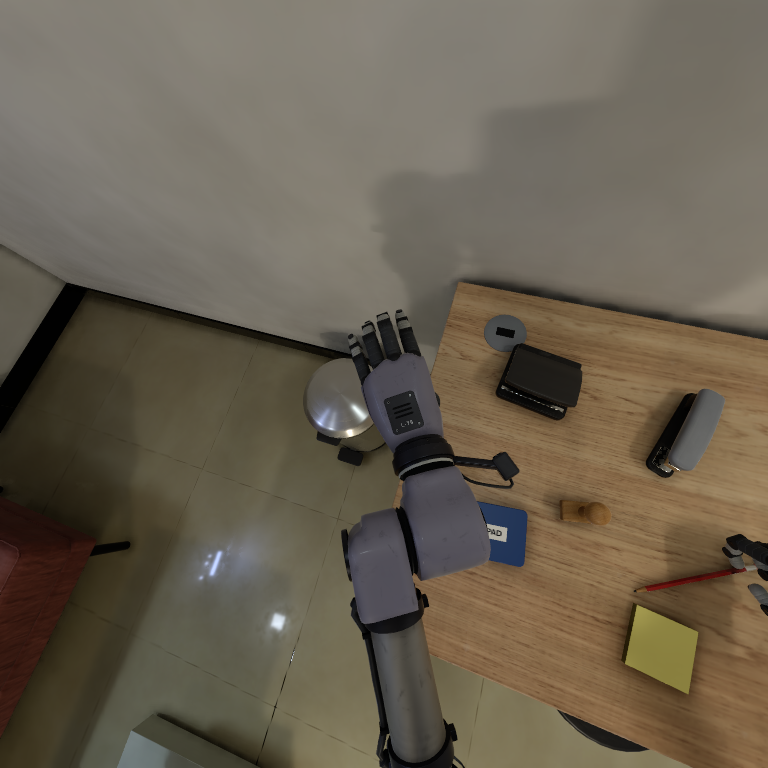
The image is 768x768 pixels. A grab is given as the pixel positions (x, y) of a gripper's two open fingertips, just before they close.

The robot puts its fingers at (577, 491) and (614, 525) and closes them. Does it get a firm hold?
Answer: Yes

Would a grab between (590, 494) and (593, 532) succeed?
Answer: Yes

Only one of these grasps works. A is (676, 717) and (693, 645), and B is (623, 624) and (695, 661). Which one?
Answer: B

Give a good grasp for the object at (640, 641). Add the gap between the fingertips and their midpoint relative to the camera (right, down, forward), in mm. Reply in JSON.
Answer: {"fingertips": [[622, 628], [695, 662]], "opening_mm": 90, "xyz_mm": [372, 354, 473]}

